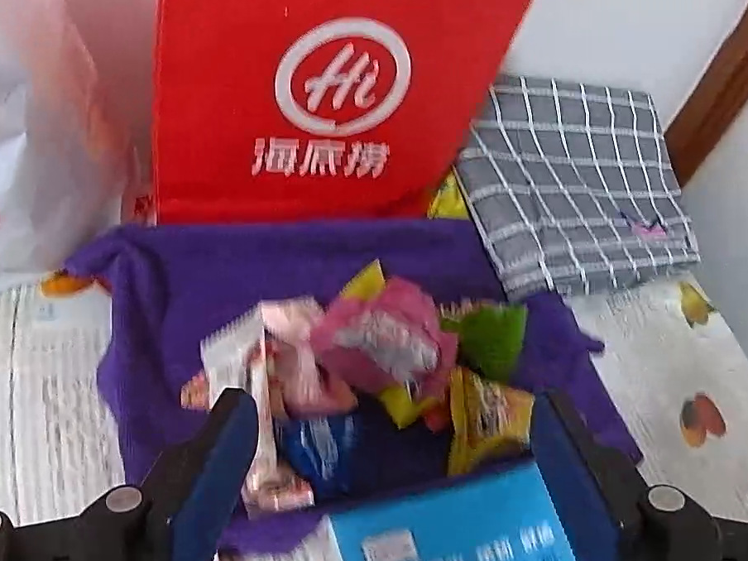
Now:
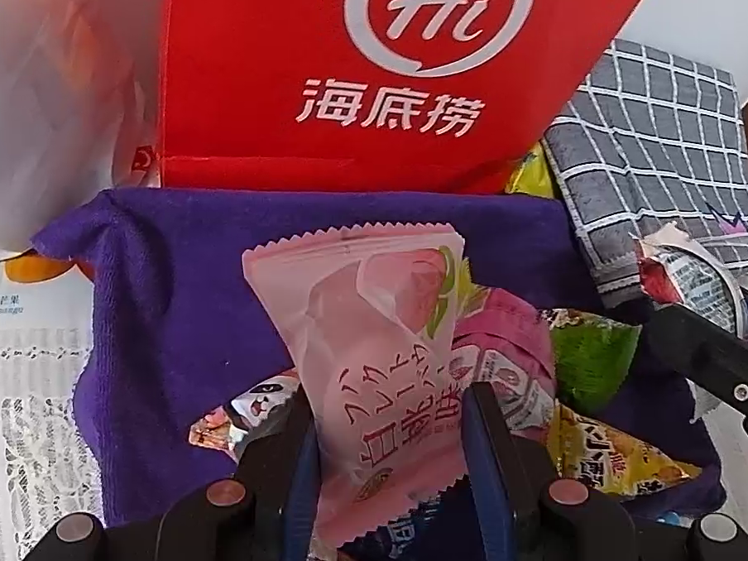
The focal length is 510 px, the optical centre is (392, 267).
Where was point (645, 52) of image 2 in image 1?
[556, 86]
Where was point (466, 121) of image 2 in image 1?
[378, 163]
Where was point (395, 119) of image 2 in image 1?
[324, 164]
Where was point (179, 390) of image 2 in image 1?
[174, 368]
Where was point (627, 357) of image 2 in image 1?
[519, 332]
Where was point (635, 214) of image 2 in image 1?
[535, 227]
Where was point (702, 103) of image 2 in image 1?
[617, 124]
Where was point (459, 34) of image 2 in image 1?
[359, 102]
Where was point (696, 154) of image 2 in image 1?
[611, 170]
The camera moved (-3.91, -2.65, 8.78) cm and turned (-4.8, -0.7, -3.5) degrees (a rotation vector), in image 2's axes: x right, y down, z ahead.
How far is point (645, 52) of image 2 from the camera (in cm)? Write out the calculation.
Match in image 1: (556, 86)
Lens distortion: too large to triangulate
Estimated depth ≈ 40.1 cm
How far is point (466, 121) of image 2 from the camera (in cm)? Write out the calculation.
Match in image 1: (378, 163)
Lens distortion: small
Without the rotation = (378, 163) rotated by (4.8, 0.7, 3.5) degrees = (392, 117)
Disparity in x = 392 − 466 = -74 px
Pixels from centre = 392 − 392 = 0 px
Depth = (focal length × move right − pixels from centre × move ahead) ÷ disparity = (510 × (-3.91) − 0 × 8.78) ÷ (-74) = (-1994.1 − 0) ÷ (-74) = -1994.1 ÷ (-74) = 26.9 cm
